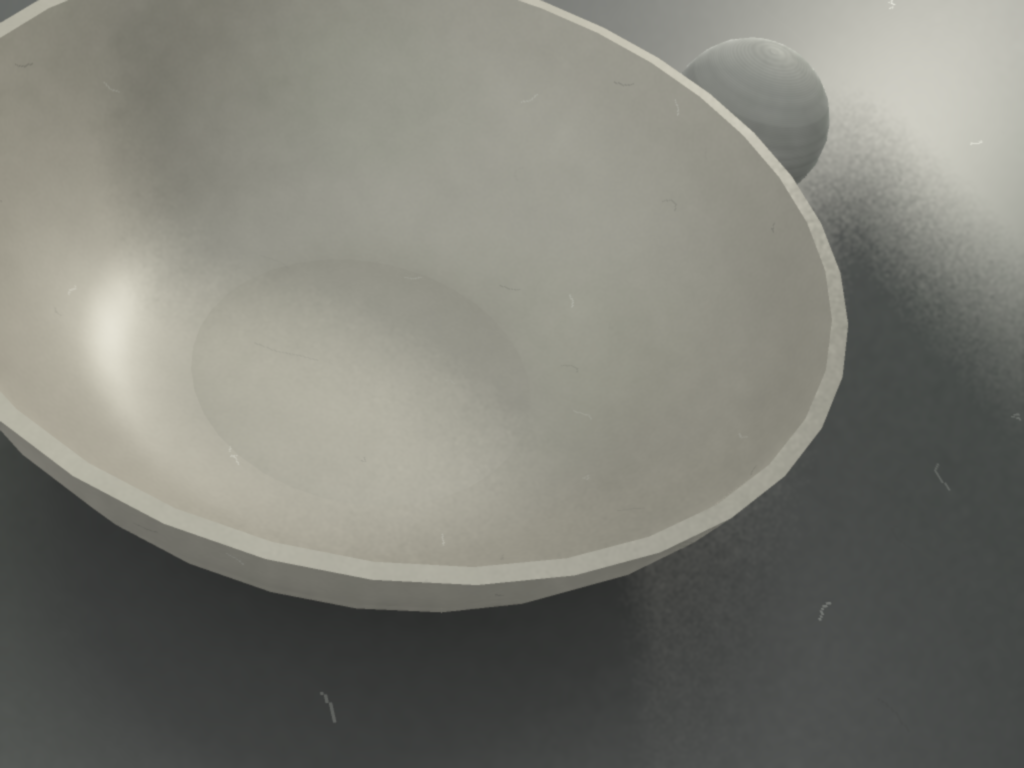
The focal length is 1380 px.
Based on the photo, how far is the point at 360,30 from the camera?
30.1 cm

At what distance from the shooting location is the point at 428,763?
8.68 inches

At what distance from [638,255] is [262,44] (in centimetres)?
9.2

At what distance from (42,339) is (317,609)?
0.223 feet

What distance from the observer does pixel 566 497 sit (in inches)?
10.08

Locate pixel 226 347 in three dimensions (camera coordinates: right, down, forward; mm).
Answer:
(-56, -7, 269)

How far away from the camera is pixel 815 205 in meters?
0.35

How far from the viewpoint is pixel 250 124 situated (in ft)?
0.97

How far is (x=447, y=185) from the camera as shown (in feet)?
1.00

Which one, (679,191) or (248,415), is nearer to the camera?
(248,415)

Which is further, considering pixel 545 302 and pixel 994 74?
pixel 994 74

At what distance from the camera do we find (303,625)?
23.3 cm

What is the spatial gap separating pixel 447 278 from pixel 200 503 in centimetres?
8.5

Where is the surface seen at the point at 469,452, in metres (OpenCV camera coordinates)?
(-0.008, 0.013, 0.264)

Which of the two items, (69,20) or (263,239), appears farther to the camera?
(263,239)

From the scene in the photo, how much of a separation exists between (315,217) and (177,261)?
0.111 ft

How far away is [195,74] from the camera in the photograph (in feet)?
0.94

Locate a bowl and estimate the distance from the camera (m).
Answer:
[398, 293], 0.291 m
